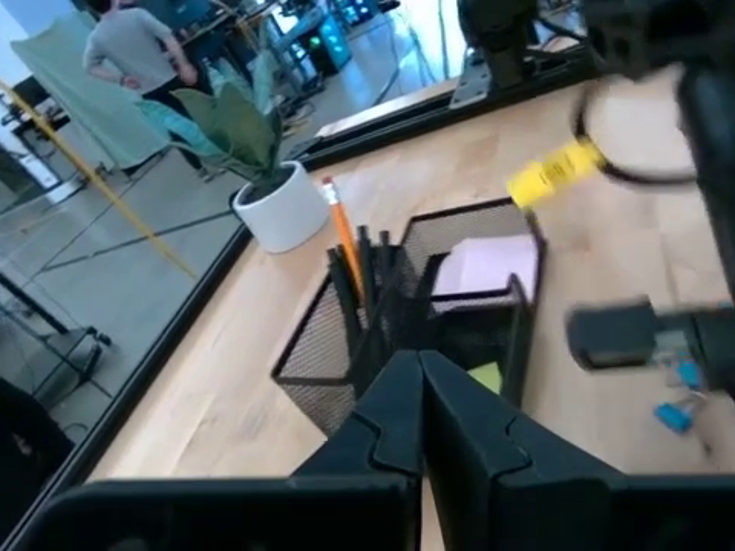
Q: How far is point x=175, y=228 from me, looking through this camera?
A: 3.64 metres
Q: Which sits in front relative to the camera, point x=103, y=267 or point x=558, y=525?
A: point x=558, y=525
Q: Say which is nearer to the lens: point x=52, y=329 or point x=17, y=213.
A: point x=52, y=329
